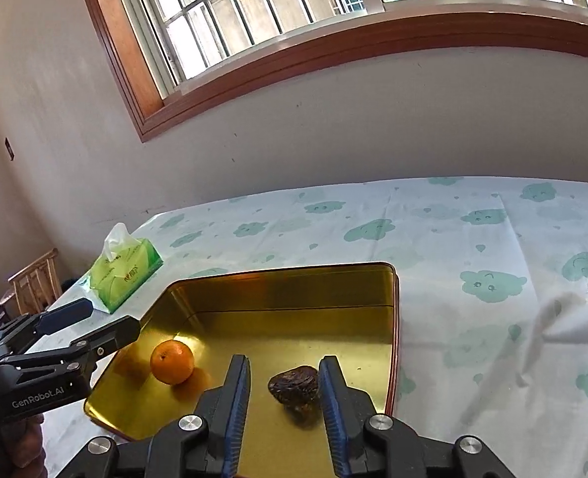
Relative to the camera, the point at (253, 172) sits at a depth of 78.0 cm.
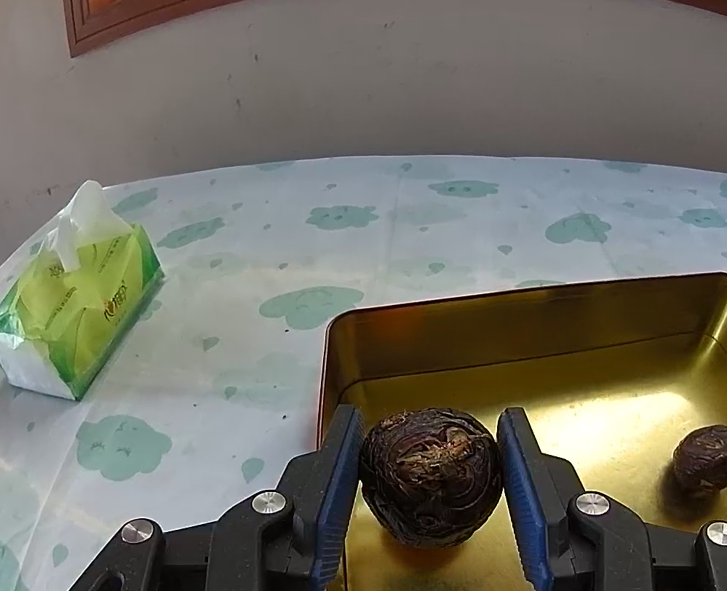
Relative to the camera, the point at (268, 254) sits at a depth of 36.2 cm.
